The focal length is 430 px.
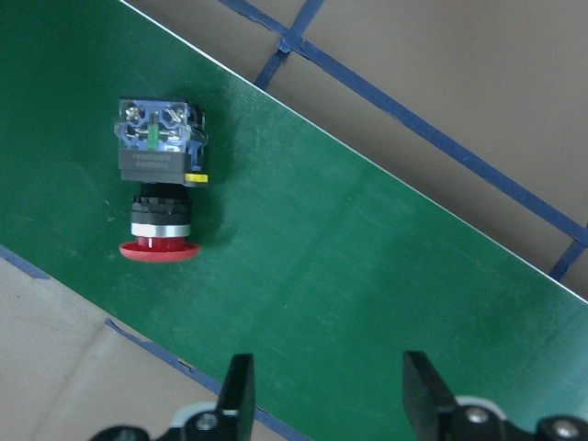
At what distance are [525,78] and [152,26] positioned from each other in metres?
0.23

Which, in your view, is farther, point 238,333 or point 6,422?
point 6,422

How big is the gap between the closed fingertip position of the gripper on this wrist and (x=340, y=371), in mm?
88

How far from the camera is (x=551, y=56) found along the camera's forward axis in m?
0.28

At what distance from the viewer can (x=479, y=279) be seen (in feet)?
0.77

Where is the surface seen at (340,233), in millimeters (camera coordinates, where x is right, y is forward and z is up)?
(24, 234, -7)

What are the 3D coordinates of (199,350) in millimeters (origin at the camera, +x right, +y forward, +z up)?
(-55, 243, -74)

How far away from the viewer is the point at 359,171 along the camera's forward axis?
0.23m

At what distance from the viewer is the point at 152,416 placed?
327 millimetres

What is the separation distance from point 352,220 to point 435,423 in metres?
0.13

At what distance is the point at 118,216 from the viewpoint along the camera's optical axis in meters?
0.23

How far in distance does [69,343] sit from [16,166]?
6.01 inches

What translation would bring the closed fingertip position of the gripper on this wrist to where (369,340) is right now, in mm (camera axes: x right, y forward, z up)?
(30, 80, -10)

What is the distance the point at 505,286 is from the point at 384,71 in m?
0.16

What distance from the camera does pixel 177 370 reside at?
12.68 inches

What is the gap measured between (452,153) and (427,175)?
0.02 meters

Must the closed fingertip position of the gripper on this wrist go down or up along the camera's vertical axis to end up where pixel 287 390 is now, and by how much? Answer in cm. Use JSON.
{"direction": "down", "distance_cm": 4.0}

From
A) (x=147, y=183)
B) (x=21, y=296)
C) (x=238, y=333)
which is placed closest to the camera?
(x=147, y=183)

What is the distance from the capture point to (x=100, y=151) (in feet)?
0.76

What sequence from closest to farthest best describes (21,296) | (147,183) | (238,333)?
(147,183) < (238,333) < (21,296)

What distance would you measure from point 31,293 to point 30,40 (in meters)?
0.19

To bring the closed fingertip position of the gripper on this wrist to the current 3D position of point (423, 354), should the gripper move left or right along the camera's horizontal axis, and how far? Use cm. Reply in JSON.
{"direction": "right", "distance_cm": 3.3}

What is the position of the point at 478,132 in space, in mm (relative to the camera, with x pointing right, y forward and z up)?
(124, 290, 60)

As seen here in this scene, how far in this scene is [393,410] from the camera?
0.801 ft

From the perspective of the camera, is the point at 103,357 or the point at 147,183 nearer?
the point at 147,183

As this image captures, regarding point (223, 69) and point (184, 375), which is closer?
point (223, 69)

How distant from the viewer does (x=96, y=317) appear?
1.046 ft
